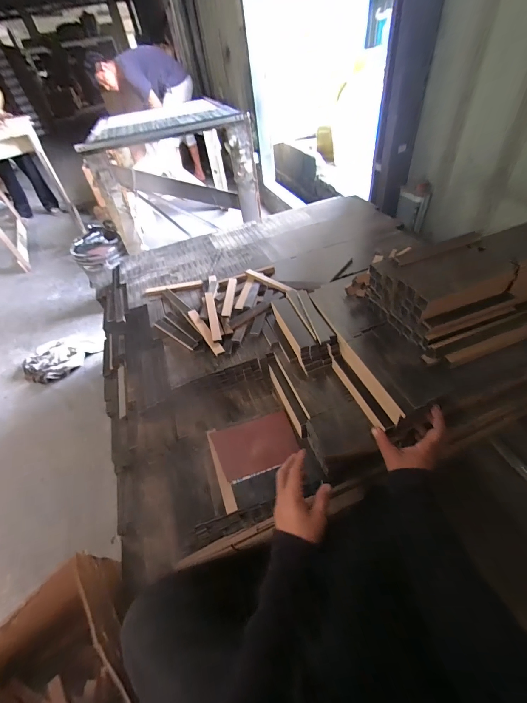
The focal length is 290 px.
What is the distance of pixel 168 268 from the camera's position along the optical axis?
1.004m

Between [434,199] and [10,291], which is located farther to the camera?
[10,291]

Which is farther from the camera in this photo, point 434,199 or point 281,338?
point 434,199

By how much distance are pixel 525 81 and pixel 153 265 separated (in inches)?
44.23

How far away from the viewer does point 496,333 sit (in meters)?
0.469

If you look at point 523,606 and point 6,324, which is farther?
point 6,324

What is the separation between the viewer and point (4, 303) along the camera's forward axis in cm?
209.7

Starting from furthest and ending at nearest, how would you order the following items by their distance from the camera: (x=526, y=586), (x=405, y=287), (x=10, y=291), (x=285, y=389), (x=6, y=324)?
(x=10, y=291) → (x=6, y=324) → (x=526, y=586) → (x=285, y=389) → (x=405, y=287)

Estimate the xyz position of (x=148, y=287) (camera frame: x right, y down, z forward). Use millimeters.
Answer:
(-366, -202, 917)

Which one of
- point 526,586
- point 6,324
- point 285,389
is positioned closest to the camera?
point 285,389

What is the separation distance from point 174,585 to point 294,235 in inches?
40.65

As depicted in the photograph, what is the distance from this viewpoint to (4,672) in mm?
607

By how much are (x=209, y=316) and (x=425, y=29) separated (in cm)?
105.0

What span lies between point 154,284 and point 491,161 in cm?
107.1

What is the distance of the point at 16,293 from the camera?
86.44 inches

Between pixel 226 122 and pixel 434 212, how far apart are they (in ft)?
3.423

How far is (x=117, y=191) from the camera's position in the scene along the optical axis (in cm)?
144.0

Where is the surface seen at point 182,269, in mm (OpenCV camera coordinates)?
(-276, -278, 981)

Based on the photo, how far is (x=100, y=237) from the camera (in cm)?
170.6

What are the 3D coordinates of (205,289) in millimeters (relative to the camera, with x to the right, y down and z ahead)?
(-170, -183, 855)

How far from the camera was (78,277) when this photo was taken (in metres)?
2.302

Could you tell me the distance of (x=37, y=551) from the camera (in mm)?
975

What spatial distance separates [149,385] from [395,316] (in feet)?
1.803
